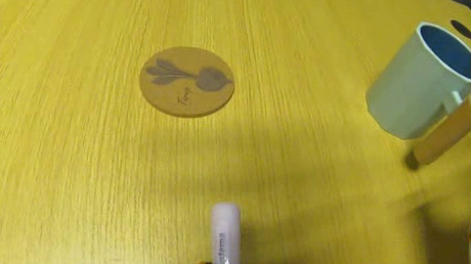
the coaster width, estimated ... 3.3in
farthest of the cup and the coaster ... the coaster
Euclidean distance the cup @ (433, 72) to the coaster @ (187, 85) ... 8.2in
